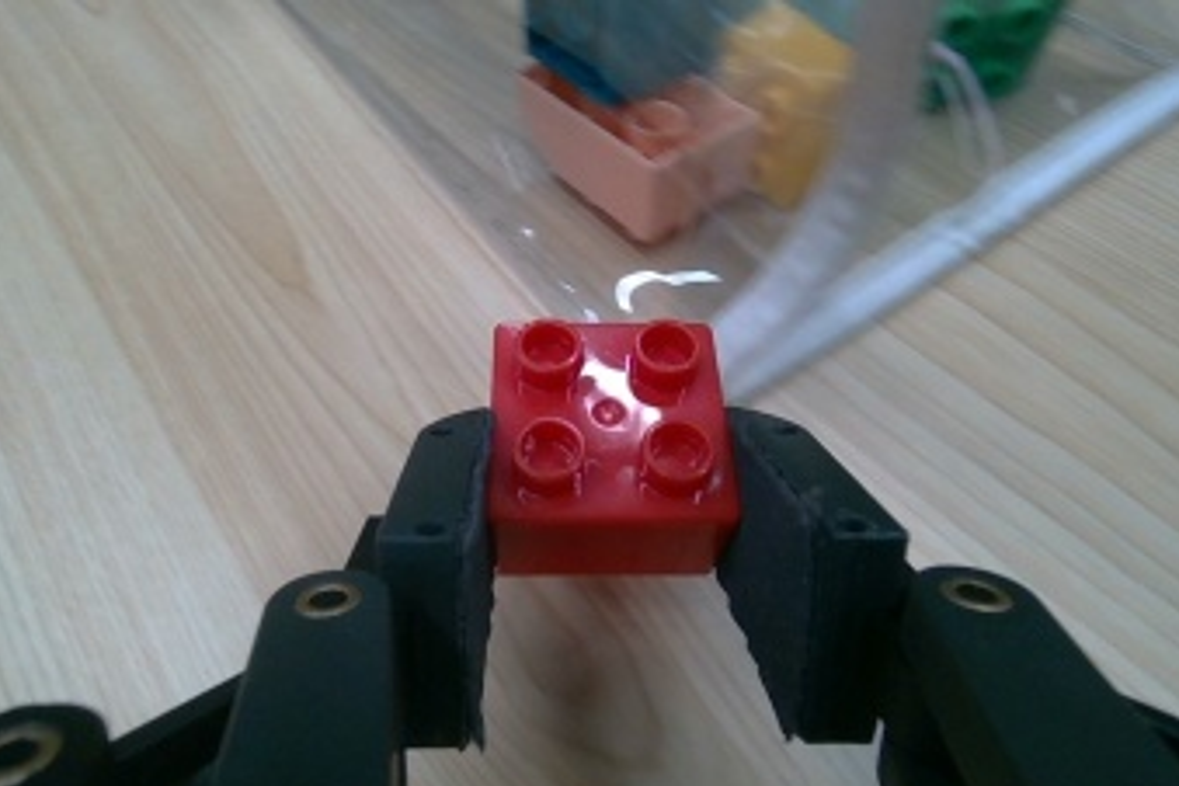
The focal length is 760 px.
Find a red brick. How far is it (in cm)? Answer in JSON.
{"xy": [610, 450], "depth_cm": 9.0}
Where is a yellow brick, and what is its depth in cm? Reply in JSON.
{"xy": [787, 95], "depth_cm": 16.0}
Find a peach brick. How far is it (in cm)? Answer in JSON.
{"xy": [641, 147], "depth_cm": 16.2}
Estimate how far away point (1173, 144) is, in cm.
19.4
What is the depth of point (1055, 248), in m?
0.17
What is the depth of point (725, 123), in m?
0.16
